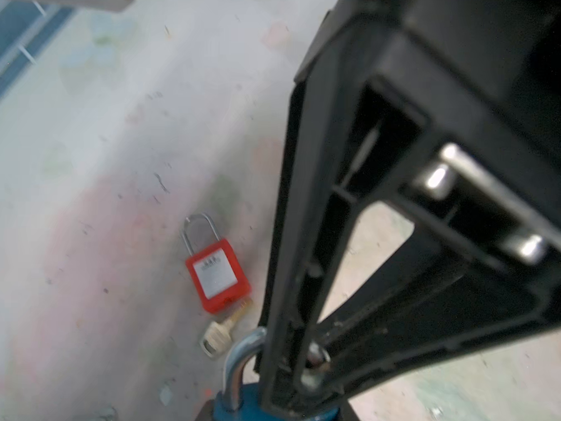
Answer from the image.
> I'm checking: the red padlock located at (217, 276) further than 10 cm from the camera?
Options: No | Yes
Yes
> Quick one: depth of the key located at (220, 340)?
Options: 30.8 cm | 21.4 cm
21.4 cm
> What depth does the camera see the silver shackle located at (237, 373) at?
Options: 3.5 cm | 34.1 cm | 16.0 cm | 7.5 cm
7.5 cm
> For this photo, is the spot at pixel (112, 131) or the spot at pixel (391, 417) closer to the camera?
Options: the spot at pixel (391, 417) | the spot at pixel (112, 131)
the spot at pixel (391, 417)
